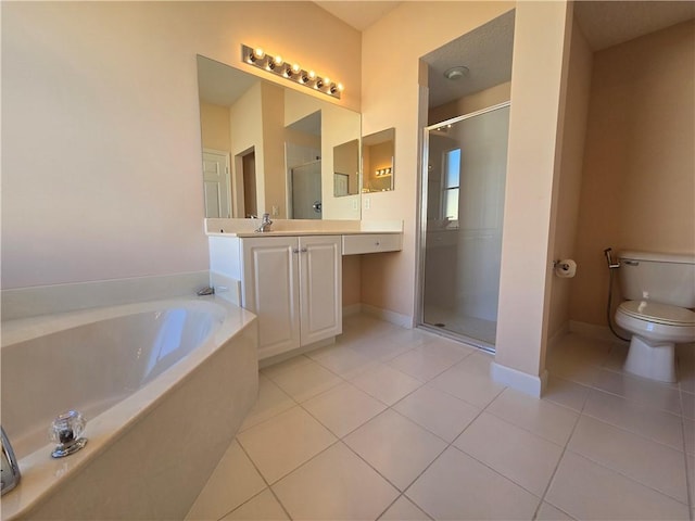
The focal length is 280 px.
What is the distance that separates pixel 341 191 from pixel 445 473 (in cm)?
216

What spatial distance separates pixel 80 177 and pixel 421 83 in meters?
2.29

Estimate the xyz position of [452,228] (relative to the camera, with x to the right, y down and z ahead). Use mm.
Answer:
(924, -282, 2490)

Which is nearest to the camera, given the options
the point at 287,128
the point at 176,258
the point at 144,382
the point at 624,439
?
the point at 624,439

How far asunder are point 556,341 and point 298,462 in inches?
81.0

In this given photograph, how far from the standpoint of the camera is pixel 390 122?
7.92 feet

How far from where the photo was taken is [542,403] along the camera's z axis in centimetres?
141

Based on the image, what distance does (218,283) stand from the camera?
1.81 m

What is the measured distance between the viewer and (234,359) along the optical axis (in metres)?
1.23

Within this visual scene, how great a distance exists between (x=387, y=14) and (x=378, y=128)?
886 mm

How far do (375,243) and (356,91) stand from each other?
1.48 m

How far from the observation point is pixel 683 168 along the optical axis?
1800 millimetres

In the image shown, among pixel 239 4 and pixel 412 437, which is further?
pixel 239 4

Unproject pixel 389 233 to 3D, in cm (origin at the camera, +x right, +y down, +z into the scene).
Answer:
(34, -22, 232)

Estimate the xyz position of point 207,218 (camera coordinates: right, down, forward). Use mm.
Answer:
(-919, -275, 1860)

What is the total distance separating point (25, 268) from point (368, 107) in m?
2.55

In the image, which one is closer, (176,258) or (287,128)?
(176,258)

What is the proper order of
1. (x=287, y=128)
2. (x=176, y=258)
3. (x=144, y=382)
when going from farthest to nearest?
(x=287, y=128) > (x=176, y=258) > (x=144, y=382)

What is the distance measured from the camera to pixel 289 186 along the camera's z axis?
226 cm

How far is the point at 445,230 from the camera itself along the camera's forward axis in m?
2.49

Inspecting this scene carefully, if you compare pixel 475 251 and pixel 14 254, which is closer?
pixel 14 254

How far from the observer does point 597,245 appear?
215cm

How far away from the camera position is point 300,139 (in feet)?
7.57
